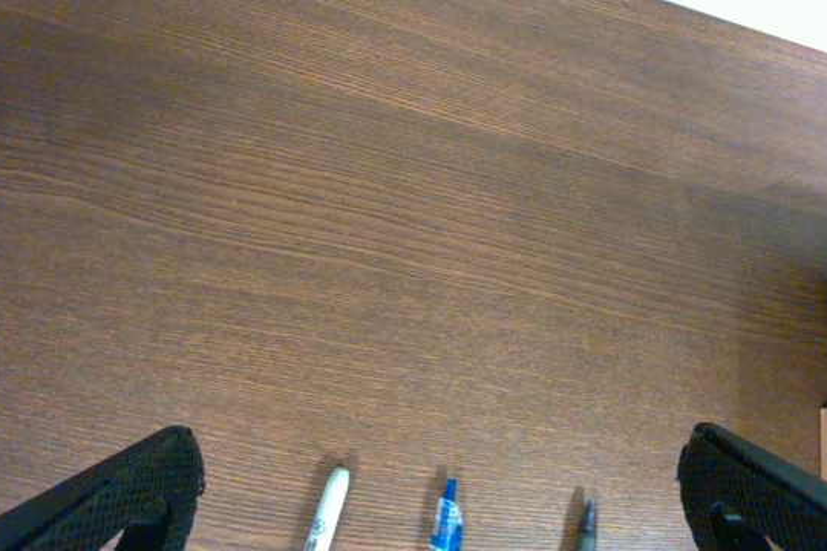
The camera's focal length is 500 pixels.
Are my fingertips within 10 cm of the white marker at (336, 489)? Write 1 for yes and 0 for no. 0
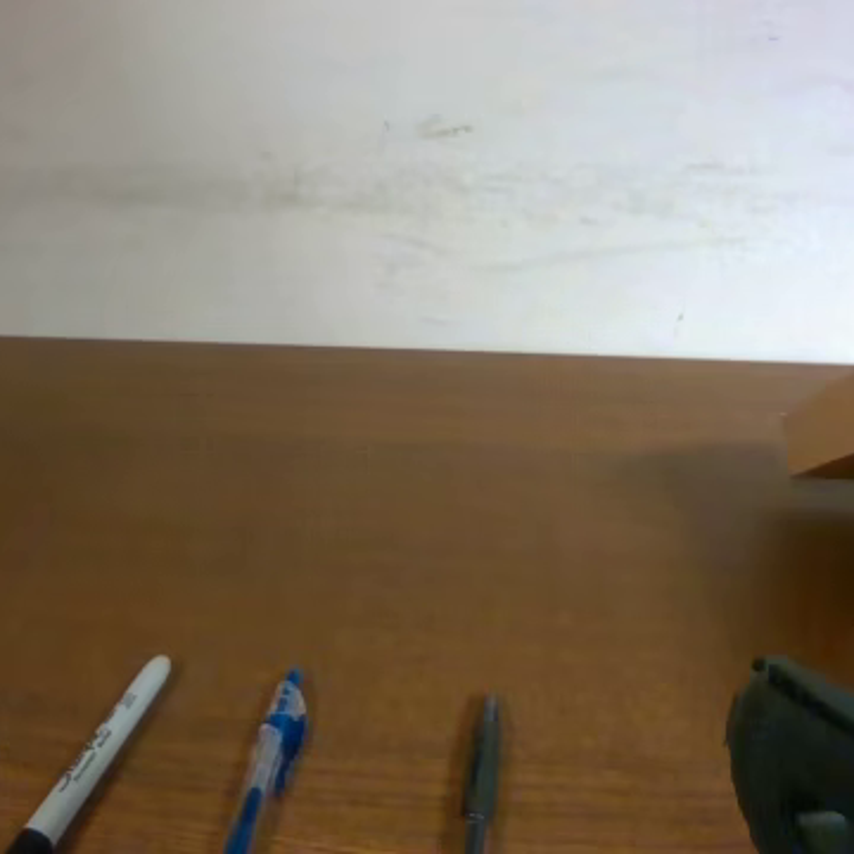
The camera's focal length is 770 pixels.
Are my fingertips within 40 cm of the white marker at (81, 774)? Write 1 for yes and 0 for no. 1
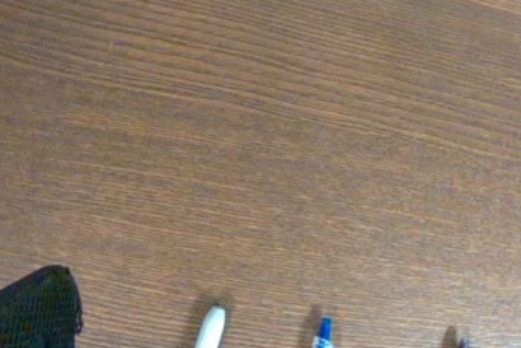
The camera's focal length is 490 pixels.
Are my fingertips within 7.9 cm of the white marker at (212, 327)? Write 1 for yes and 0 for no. 0
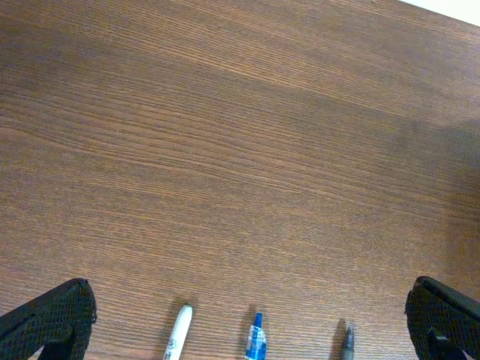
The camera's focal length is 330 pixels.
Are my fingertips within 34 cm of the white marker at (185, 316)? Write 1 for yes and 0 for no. 1
